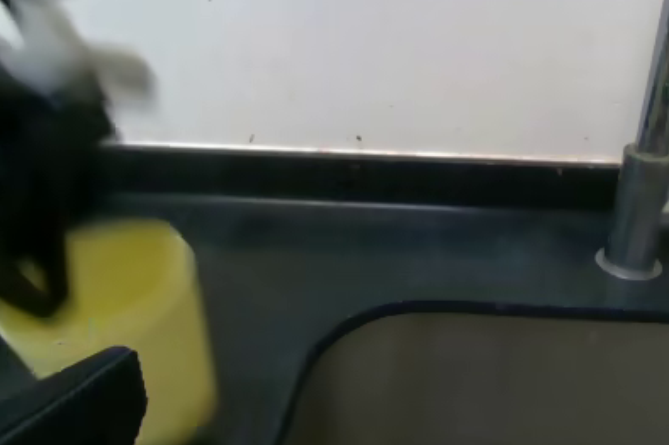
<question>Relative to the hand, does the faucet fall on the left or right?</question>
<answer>right</answer>
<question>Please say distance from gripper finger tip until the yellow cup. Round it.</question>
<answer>21 cm</answer>
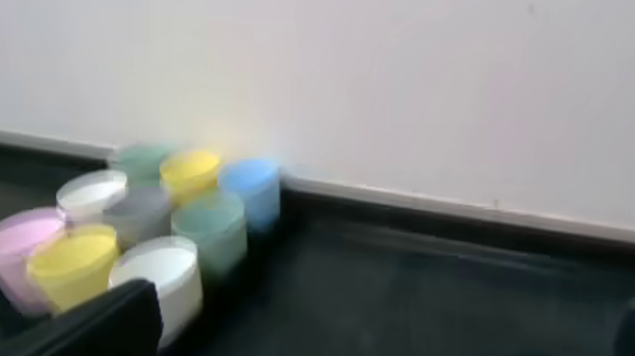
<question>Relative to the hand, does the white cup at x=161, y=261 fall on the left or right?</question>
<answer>left</answer>
